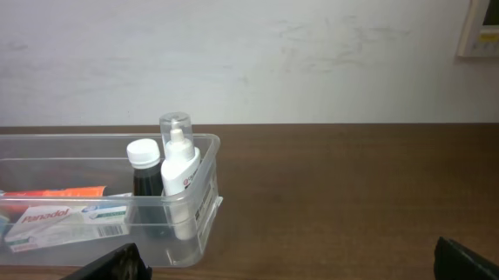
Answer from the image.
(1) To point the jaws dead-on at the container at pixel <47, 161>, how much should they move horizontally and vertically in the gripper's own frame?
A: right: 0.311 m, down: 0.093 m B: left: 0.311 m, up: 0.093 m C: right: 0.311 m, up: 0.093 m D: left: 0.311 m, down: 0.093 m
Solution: D
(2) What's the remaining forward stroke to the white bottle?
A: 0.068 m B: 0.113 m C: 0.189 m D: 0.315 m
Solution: C
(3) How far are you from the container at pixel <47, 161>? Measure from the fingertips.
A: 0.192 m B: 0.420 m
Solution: B
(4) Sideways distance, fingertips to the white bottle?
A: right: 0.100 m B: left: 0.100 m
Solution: B
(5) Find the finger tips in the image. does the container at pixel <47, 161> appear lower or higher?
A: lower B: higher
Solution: B
